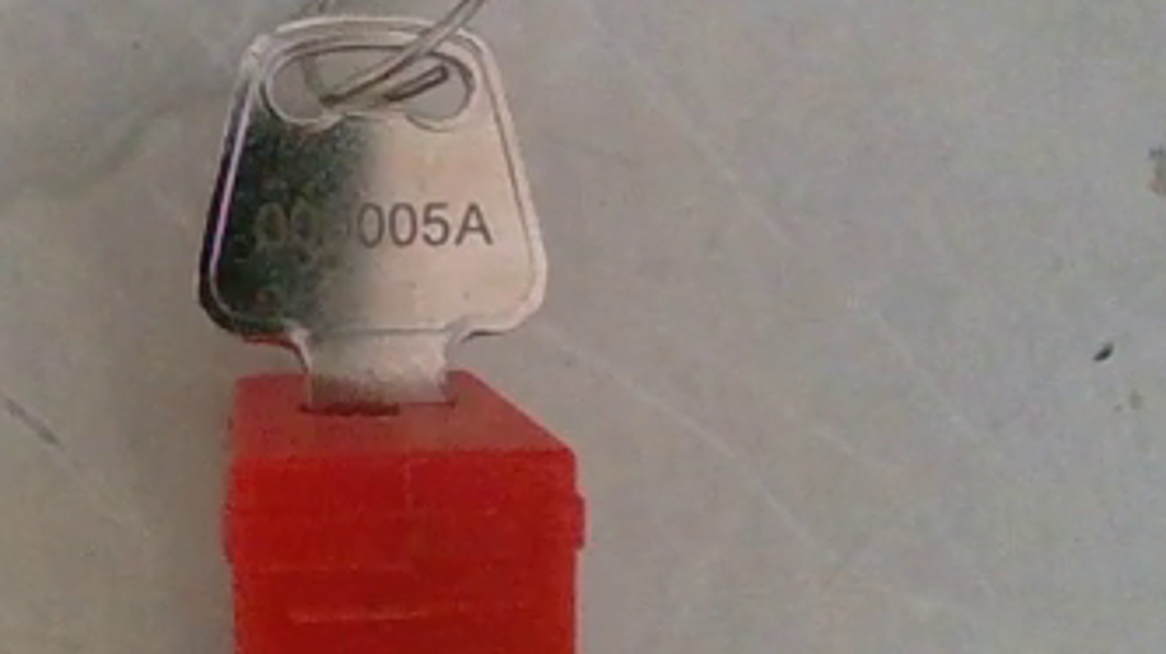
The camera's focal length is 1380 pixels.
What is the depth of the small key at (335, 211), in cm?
9.5
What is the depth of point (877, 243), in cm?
12.4
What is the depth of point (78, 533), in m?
0.111
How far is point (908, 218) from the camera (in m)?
0.125
